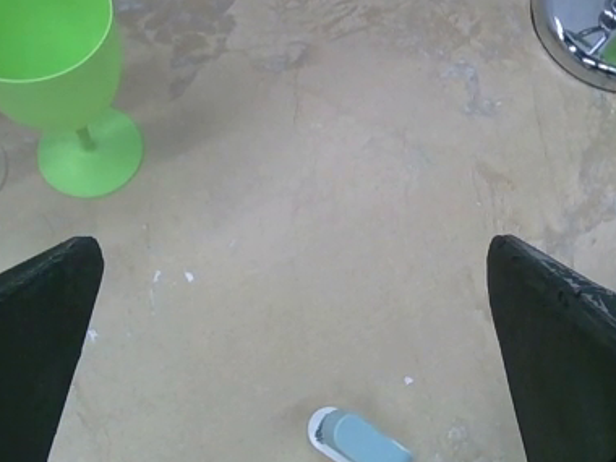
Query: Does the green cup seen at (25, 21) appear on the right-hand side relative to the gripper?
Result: no
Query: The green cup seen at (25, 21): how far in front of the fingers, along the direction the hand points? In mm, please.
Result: Only counting the approach direction, the green cup seen at (25, 21) is forward of the fingertip plane by 214 mm.
